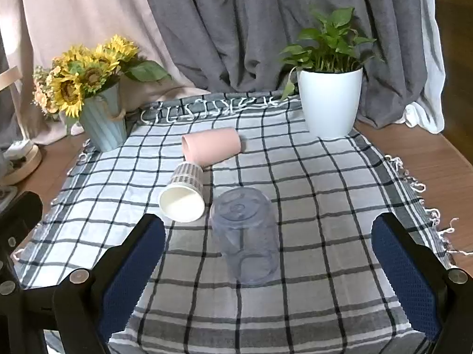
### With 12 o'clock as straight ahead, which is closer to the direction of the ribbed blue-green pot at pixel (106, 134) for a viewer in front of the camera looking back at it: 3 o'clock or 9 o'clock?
3 o'clock

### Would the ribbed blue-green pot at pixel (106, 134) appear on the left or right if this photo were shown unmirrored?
left

